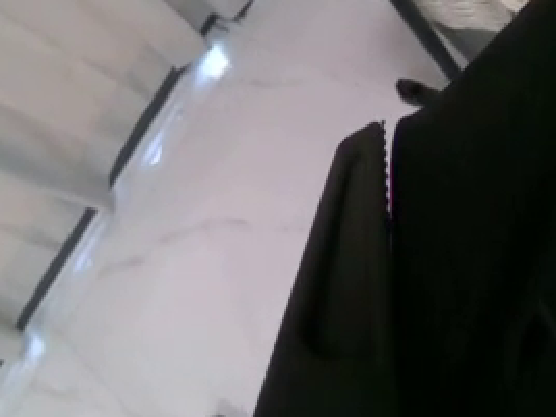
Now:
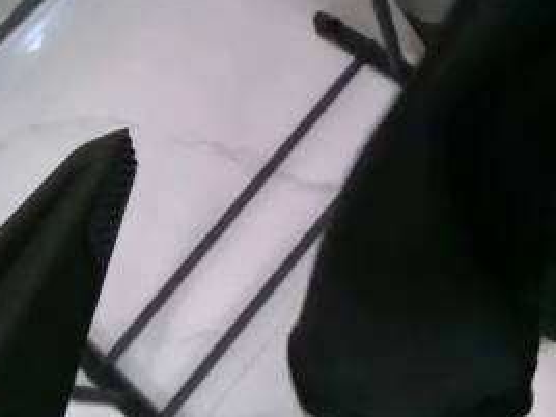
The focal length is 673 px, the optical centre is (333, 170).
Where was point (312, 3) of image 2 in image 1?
[391, 72]
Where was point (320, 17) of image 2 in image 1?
[402, 84]
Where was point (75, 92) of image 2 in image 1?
[194, 198]
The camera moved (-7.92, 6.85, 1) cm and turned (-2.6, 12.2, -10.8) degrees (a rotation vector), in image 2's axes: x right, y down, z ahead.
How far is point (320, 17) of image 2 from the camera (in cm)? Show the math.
Same point in image 1: (402, 84)
Lens distortion: small
Without the rotation = (402, 84) rotated by (2.6, -12.2, 10.8) degrees = (277, 54)
Shift in x = 277 − 320 = -43 px
Pixels from centre = 277 − 333 = -56 px
Depth = (focal length × move right − pixels from centre × move ahead) / shift = (673 × (-7.92) − (-56) × 1) / (-43) = (-5330.16 − (-56)) / (-43) = -5274.16 / (-43) = 122.7 cm
